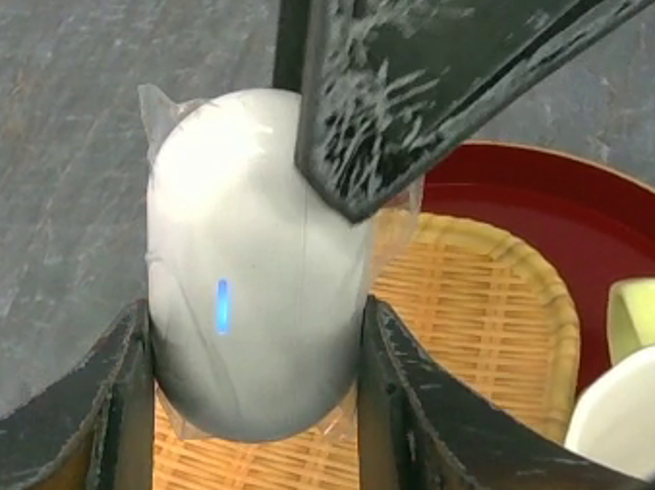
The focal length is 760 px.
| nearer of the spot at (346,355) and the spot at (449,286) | the spot at (346,355) |
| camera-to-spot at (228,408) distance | 0.132 meters |
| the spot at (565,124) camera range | 0.439 meters |
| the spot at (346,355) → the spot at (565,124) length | 0.342 meters |
